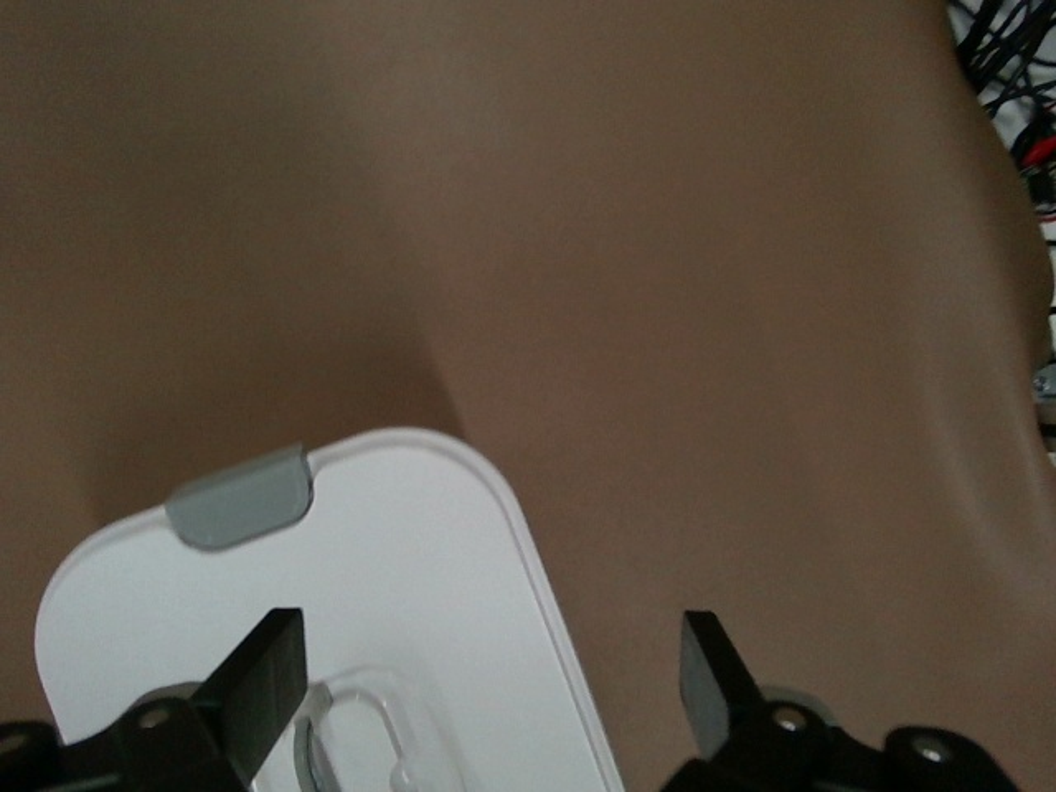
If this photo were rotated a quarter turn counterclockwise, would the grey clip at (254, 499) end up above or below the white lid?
below
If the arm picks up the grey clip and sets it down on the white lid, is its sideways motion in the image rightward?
yes
